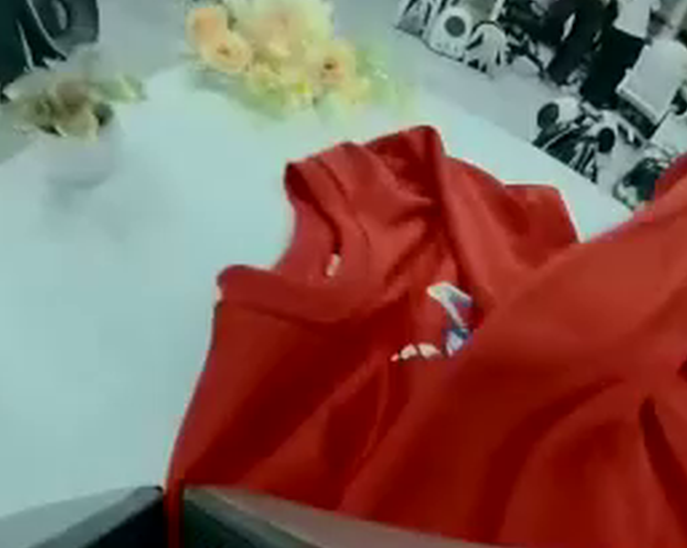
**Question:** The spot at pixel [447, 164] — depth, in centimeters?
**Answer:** 32.2 cm

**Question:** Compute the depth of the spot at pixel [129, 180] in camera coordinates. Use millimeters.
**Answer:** 250 mm

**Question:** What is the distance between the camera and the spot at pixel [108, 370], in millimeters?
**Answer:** 170 mm

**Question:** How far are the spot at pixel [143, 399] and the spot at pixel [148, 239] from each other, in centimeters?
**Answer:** 10.5 cm

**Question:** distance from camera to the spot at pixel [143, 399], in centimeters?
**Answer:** 16.9 cm

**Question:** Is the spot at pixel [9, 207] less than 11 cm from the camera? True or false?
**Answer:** false

